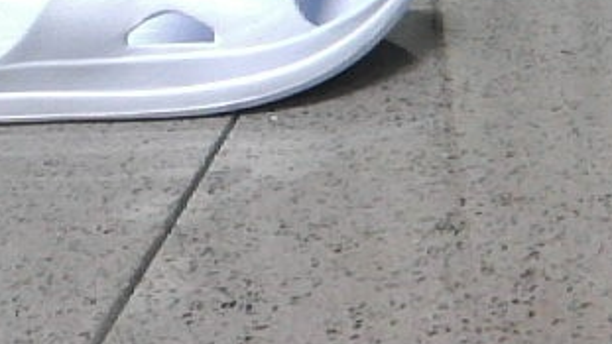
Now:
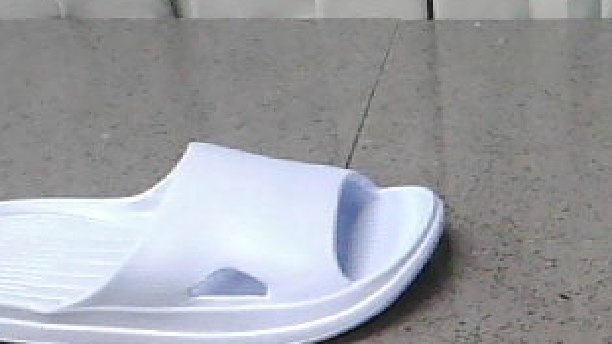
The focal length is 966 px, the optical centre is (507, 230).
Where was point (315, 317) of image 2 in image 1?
[273, 65]
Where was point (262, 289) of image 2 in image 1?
[209, 35]
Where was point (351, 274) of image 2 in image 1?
[314, 19]
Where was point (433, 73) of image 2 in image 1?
out of view
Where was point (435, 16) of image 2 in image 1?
out of view
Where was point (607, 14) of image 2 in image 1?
out of view
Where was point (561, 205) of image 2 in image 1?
out of view
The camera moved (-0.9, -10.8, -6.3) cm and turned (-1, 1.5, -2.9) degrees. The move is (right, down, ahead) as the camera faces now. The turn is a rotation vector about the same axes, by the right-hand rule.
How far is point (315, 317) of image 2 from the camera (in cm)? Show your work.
Match in image 1: (273, 65)
Lens distortion: small
With the camera's turn undone = (273, 65) rotated by (1, -1.5, 2.9) degrees = (254, 34)
Shift in y = 34 - 317 = -283 px
Pixels from centre = 34 - 230 = -196 px
Depth = (focal length * move down - pixels from centre * move ahead) / shift = (966 * (-10.8) - (-196) * (-6.3)) / (-283) = (-10432.8 - 1234.8) / (-283) = -11667.6 / (-283) = 41.2 cm
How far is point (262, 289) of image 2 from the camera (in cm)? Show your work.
Match in image 1: (209, 35)
Lens distortion: small
With the camera's turn undone = (209, 35) rotated by (1, -1.5, 2.9) degrees = (191, 0)
Shift in y = 0 - 289 = -289 px
Pixels from centre = 0 - 230 = -230 px
Depth = (focal length * move down - pixels from centre * move ahead) / shift = (966 * (-10.8) - (-230) * (-6.3)) / (-289) = (-10432.8 - 1449) / (-289) = -11881.8 / (-289) = 41.1 cm
